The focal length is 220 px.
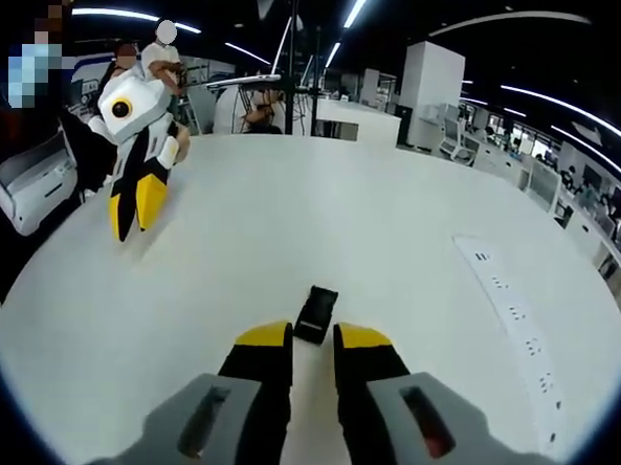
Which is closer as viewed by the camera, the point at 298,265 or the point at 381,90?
the point at 298,265

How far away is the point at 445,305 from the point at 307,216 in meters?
0.175

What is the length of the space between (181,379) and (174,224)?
0.175 meters

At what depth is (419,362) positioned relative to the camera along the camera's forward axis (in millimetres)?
119

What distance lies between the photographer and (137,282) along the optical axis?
0.149m

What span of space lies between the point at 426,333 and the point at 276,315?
0.113 m

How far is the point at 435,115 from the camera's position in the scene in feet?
11.171

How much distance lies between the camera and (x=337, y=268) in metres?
0.190

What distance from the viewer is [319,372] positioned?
116 millimetres

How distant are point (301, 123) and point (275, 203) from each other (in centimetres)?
147.6

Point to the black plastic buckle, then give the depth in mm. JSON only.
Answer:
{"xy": [317, 315], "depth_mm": 136}

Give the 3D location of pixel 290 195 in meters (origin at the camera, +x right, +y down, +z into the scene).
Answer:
(-0.027, -0.049, 0.290)

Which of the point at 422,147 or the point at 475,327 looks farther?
the point at 422,147

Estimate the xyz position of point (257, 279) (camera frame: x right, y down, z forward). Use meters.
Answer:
(-0.043, 0.038, 0.173)

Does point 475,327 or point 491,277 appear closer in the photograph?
point 475,327

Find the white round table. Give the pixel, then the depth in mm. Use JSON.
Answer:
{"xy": [422, 219], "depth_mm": 272}

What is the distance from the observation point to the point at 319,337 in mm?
127

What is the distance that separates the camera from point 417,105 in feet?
11.411

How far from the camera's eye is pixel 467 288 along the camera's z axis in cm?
17.4
